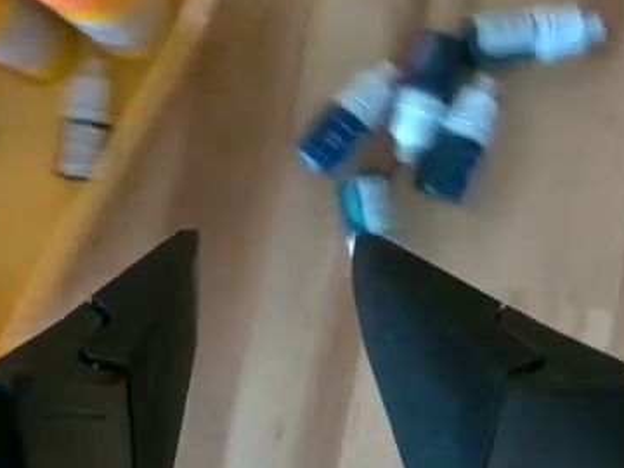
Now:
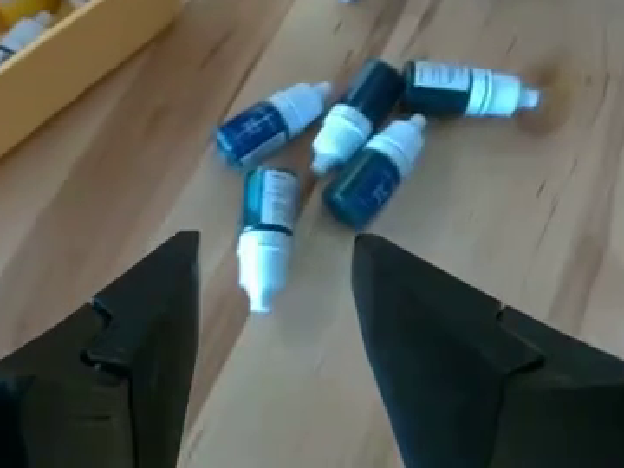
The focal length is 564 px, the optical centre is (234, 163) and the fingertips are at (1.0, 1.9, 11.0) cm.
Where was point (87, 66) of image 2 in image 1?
[154, 124]
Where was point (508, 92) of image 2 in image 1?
[573, 29]
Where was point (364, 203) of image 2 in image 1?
[455, 187]
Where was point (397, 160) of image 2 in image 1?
[478, 137]
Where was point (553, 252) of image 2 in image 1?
out of view
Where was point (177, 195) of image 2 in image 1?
[272, 212]
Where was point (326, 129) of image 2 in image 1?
[403, 119]
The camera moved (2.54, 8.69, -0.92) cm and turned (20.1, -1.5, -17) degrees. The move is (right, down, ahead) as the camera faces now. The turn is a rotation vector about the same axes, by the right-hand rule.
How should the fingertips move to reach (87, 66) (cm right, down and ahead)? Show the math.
Match in image 1: (154, 124)
Lens distortion: small
Corrected for the turn = (154, 124) rotated by (-20.1, 1.5, 17) degrees = (152, 302)
Shift in y = 302 - 66 = 236 px
Pixels from centre = 302 - 163 = 139 px
Depth = (focal length × move down - pixels from centre × move ahead) / shift = (564 × 8.69 - 139 × (-0.92)) / 236 = (4901.16 - (-127.88)) / 236 = 5029.04 / 236 = 21.3 cm
Right of the camera = (x - centre x) × depth / focal length = (87 - 234) × 21.3 / 564 = -5.6 cm
Down from the camera = (y - centre y) × depth / focal length = (66 - 163) × 21.3 / 564 = -3.7 cm
Offset = (right, down, depth) - fingertips = (-5.6, -3.7, 21.3) - (1.0, 1.9, 11.0) = (-6.6, -5.6, 10.3) cm
If I closed now, would that point be between the fingertips? no
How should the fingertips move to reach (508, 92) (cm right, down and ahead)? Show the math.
Match in image 1: (573, 29)
Lens distortion: small
Corrected for the turn = (573, 29) rotated by (-20.1, 1.5, 17) degrees = (592, 336)
Shift in y = 336 - 92 = 244 px
Pixels from centre = 336 - 163 = 173 px
Depth = (focal length × move down - pixels from centre × move ahead) / shift = (564 × 8.69 - 173 × (-0.92)) / 244 = (4901.16 - (-159.16)) / 244 = 5060.32 / 244 = 20.7 cm
Right of the camera = (x - centre x) × depth / focal length = (508 - 234) × 20.7 / 564 = 10.1 cm
Down from the camera = (y - centre y) × depth / focal length = (92 - 163) × 20.7 / 564 = -2.6 cm
Offset = (right, down, depth) - fingertips = (10.1, -2.6, 20.7) - (1.0, 1.9, 11.0) = (9.1, -4.5, 9.7) cm
If I closed now, would that point be between the fingertips? no
